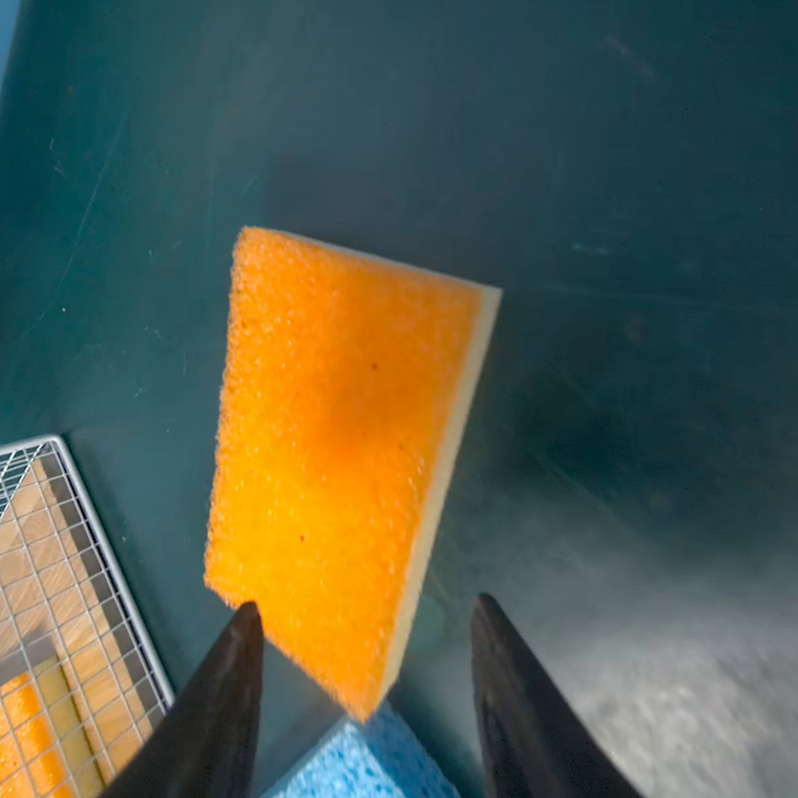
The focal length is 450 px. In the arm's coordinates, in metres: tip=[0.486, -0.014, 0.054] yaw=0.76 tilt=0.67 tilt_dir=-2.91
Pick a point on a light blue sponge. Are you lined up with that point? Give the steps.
Light blue sponge: at (369, 760)
Spot straight below the gripper: (395, 574)
Offset right in the picture ≈ -0.010 m
Offset up in the picture ≈ -0.060 m
Picture right, in the arm's axes = (cos(yaw), sin(yaw)) = (cos(0.76), sin(0.76)) = (0.725, 0.689)
Picture up, in the arm's axes = (-sin(yaw), cos(yaw)) = (-0.689, 0.725)
Move = offset right * picture right + offset up * picture up = -0.010 * (0.725, 0.689) + (-0.060) * (-0.689, 0.725) = (0.034, -0.050) m
Goal = tip + move = (0.486, -0.014) + (0.034, -0.050) = (0.520, -0.064) m
Distance to move = sqrt(0.034^2 + (-0.050)^2) = 0.060 m
Lined up (within 0.02 m)? 0.060 >= 0.02, so no
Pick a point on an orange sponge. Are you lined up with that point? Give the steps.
Orange sponge: at (360, 336)
Spot straight below the gripper: (395, 574)
Offset right in the picture ≈ -0.008 m
Offset up in the picture ≈ 0.055 m
Picture right, in the arm's axes = (cos(yaw), sin(yaw)) = (cos(0.76), sin(0.76)) = (0.725, 0.689)
Picture up, in the arm's axes = (-sin(yaw), cos(yaw)) = (-0.689, 0.725)
Move = offset right * picture right + offset up * picture up = -0.008 * (0.725, 0.689) + 0.055 * (-0.689, 0.725) = (-0.044, 0.034) m
Goal = tip + move = (0.486, -0.014) + (-0.044, 0.034) = (0.442, 0.020) m
Distance to move = sqrt((-0.044)^2 + 0.034^2) = 0.056 m
Lined up (within 0.02 m)? 0.056 >= 0.02, so no
